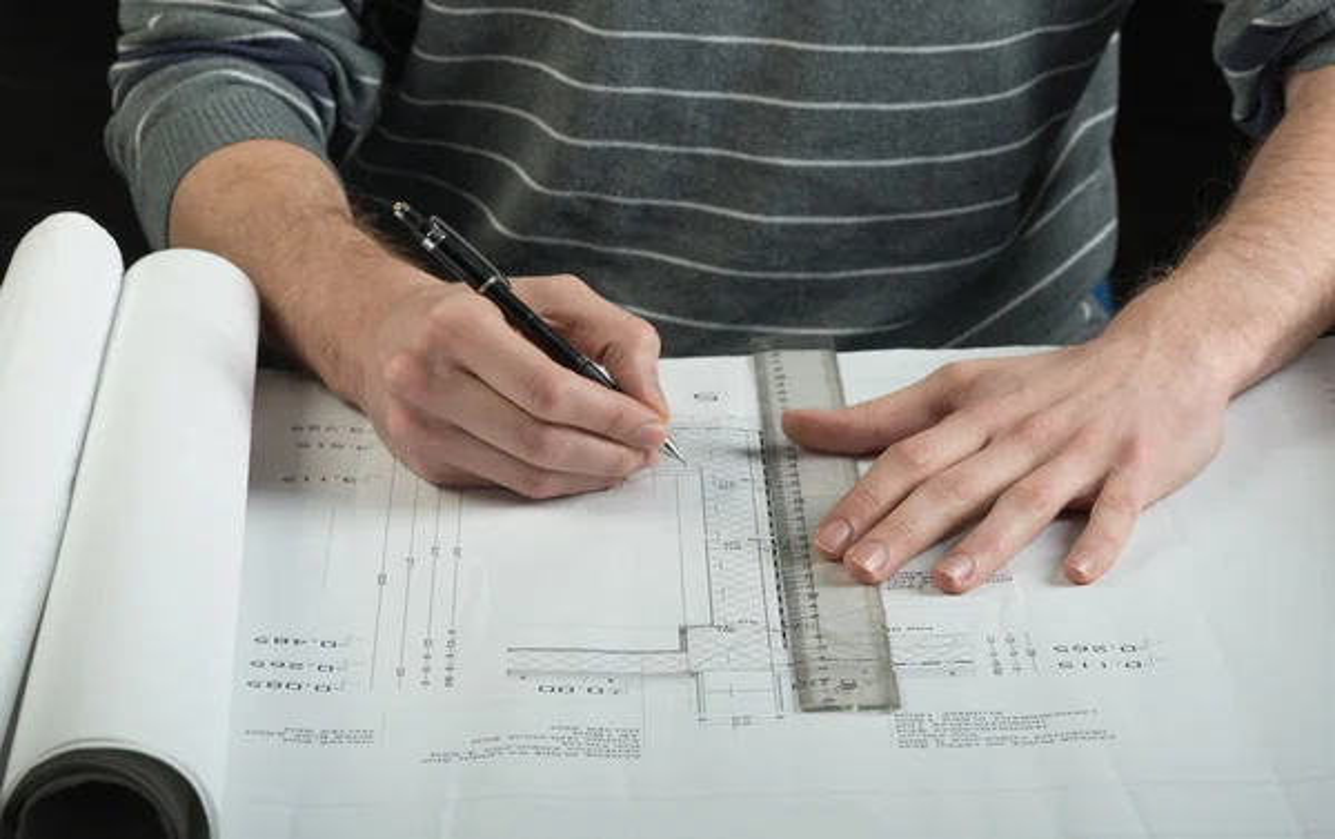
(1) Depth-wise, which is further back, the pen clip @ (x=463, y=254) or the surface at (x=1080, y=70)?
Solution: the surface at (x=1080, y=70)
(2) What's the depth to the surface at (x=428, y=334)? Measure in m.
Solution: 1.004 metres
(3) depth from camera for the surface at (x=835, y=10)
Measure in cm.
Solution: 120.9 centimetres
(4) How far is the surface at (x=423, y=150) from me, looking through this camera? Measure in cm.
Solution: 132.1 centimetres
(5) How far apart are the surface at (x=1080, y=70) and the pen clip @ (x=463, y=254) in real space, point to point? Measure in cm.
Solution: 40.9 centimetres
